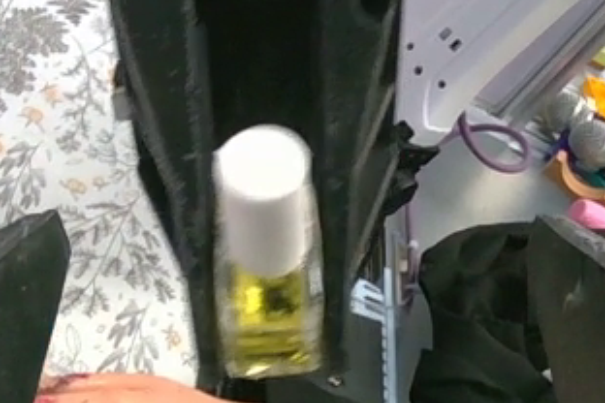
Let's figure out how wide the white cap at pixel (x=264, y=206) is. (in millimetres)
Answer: approximately 16 millimetres
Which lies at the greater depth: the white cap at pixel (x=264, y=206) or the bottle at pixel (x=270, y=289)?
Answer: the bottle
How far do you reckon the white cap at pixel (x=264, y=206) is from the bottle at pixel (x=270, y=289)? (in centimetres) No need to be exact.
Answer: approximately 3 centimetres
